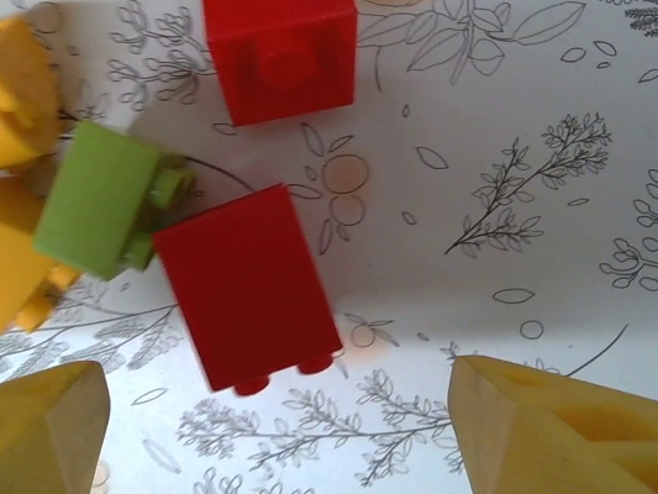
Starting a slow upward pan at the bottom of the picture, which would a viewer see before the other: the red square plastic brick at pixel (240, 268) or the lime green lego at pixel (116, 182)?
the red square plastic brick
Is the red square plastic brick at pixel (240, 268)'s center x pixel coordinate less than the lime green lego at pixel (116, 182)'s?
no
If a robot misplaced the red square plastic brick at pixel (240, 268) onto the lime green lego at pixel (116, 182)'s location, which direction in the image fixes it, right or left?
right
